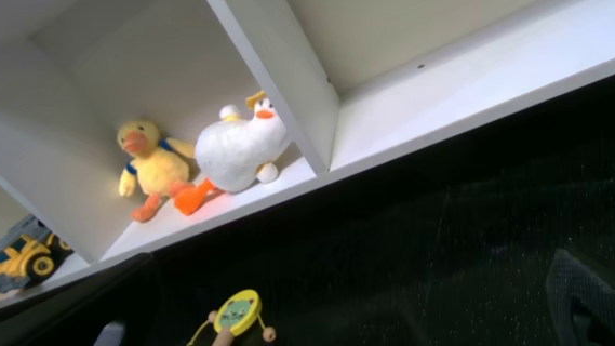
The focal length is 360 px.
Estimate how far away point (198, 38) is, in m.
0.442
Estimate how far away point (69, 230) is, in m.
0.411
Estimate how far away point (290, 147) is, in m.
0.398
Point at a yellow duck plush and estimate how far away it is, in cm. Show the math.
Pixel: (156, 167)
Edges: (154, 126), (158, 208)
Size in the image = √((158 − 154)² + (208 − 126)²) = 82 px
Real size ≈ 11.4 cm
Distance = focal length × real size ÷ size in the image = 360 × 11.4 ÷ 82 = 50.0 cm
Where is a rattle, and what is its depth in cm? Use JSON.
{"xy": [238, 314], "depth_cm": 35.2}
